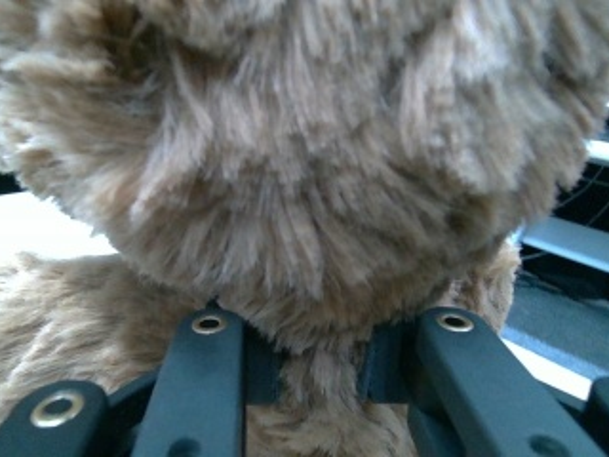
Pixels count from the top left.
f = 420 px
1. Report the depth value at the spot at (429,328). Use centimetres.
About 7.2 centimetres.
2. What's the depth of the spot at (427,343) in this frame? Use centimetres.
About 6.9 centimetres.
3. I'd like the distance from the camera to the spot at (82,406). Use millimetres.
About 54 millimetres.
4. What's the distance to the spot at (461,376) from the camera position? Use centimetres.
About 6.1 centimetres.
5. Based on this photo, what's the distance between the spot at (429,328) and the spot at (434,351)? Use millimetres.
About 5 millimetres.
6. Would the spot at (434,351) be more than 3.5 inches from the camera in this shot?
Nope.
